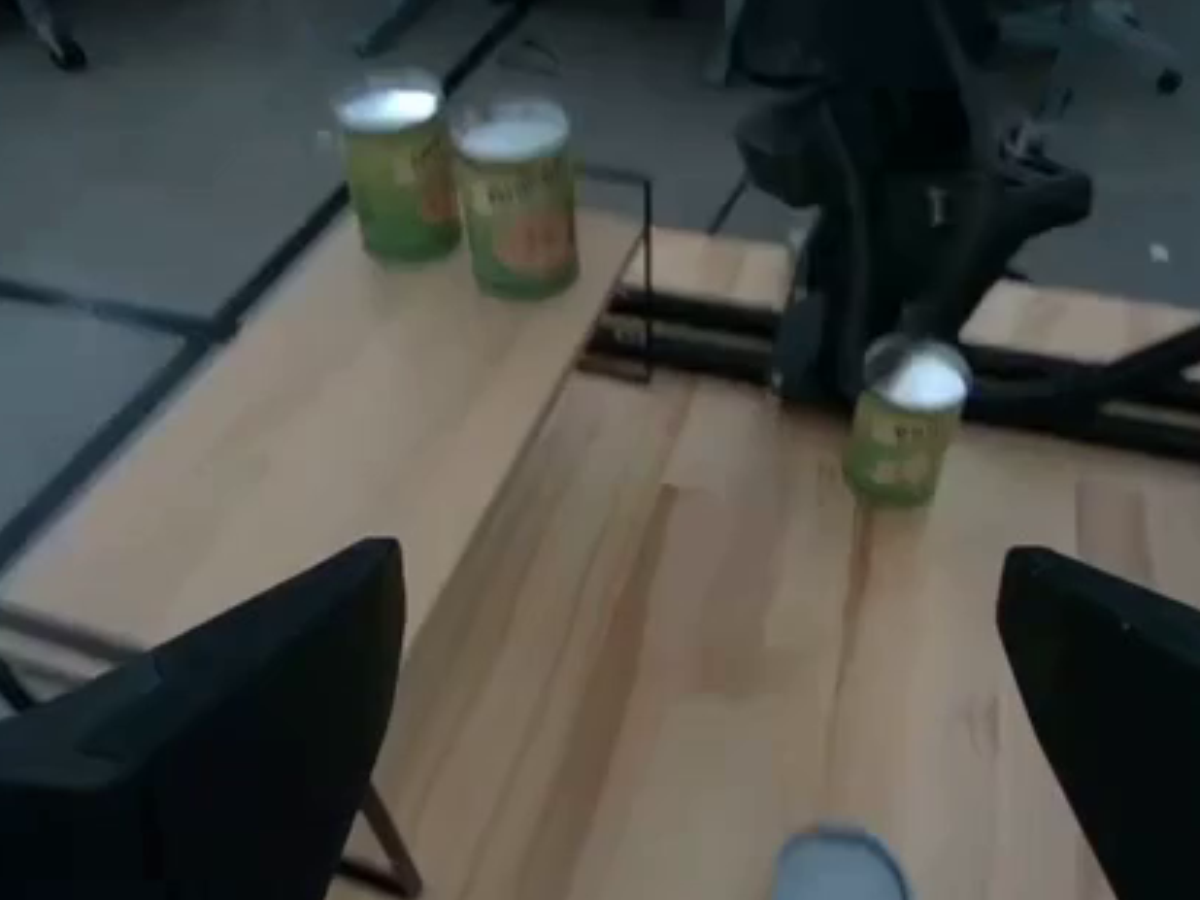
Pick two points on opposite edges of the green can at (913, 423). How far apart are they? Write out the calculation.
Actual size ≈ 6.3 cm
Endpoints: (854, 411), (954, 432)
Size in the image = √((954 − 854)² + (432 − 411)²) = 102 px
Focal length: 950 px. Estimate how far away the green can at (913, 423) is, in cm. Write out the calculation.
Distance = focal length × actual size / size in the image = 950 × 6.3 / 102 = 58.7 cm
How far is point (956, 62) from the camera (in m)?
0.375
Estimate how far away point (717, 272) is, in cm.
83.0
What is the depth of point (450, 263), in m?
0.603
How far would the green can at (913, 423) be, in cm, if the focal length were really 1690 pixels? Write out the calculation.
Distance = focal length × actual size / size in the image = 1690 × 6.3 / 102 = 104.4 cm
